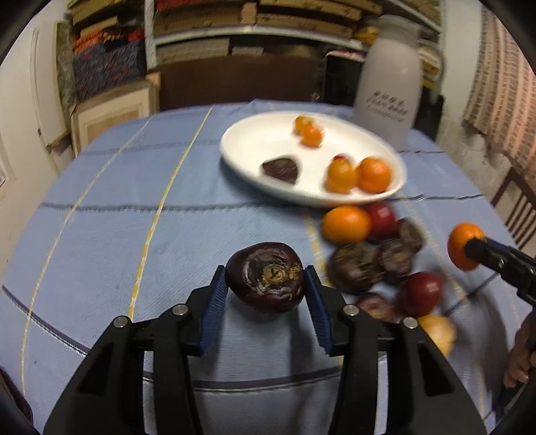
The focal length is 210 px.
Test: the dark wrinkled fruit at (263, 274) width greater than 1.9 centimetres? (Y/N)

Y

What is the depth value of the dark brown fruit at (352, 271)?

Estimated at 13.9 centimetres.

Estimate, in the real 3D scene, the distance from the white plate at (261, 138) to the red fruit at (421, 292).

That's roughly 29.6 centimetres.

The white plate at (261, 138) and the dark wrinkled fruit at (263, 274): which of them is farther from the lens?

the white plate

